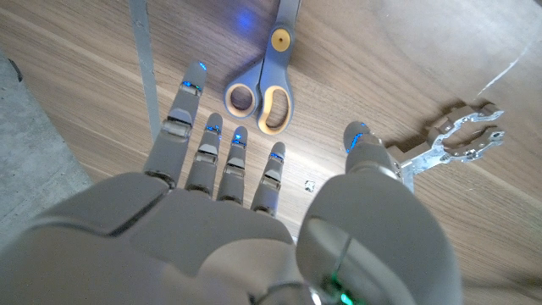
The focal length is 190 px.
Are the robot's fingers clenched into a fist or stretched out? Stretched out
Where along the depth axis is pixel 345,47, counting from the camera? Reply in plain English. The estimated depth of pixel 345,47 from the camera is 17.1 centimeters.
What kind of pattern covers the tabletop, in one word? Woodgrain
Estimate how far from the lens the point at 438,151 is. Reply in plain English. In this image, the depth of the point at 438,151 is roughly 20.0 centimeters.
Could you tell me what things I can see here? There is a grey robotic hand, a pair of grey scissors with yellow-orange inner handles, and a silver metal claw on a table.
